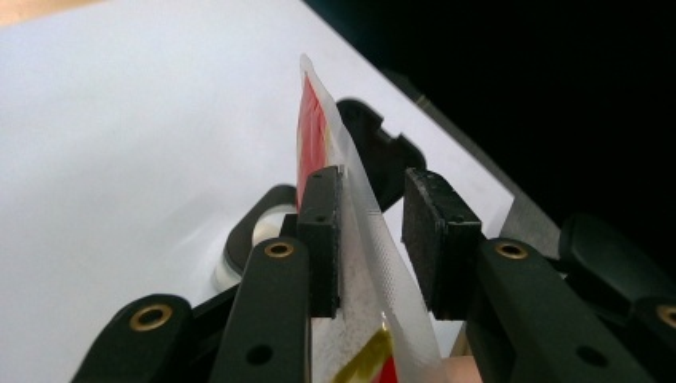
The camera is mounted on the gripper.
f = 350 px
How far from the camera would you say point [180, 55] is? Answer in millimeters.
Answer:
About 361 mm from the camera.
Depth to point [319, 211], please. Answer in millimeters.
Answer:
83 mm or so.
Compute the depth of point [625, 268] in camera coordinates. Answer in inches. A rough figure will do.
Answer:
About 14 in from the camera.
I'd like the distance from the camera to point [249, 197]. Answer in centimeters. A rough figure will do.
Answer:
Depth: 32 cm.
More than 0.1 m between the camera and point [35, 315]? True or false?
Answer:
true
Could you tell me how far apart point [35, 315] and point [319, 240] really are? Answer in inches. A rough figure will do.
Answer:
Estimated: 10 in.
